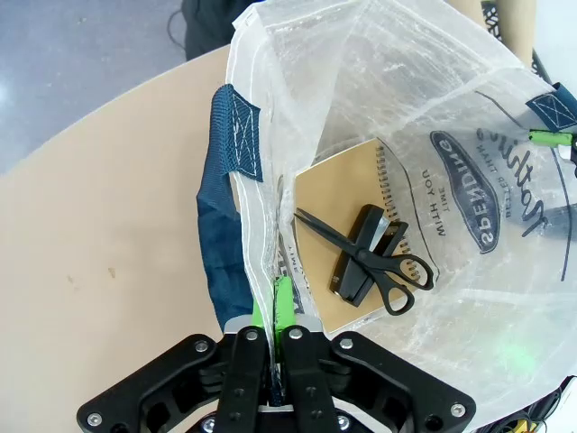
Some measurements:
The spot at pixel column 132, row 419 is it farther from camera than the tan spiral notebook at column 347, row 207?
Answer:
No.
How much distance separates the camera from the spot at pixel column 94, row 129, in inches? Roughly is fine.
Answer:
14 in.
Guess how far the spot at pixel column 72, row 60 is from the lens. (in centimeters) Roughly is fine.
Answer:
114 cm.
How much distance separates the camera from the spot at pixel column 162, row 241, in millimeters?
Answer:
357 mm.
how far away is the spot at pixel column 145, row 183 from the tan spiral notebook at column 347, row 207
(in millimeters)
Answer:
236 mm.
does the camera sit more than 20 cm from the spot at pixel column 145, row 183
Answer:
Yes.
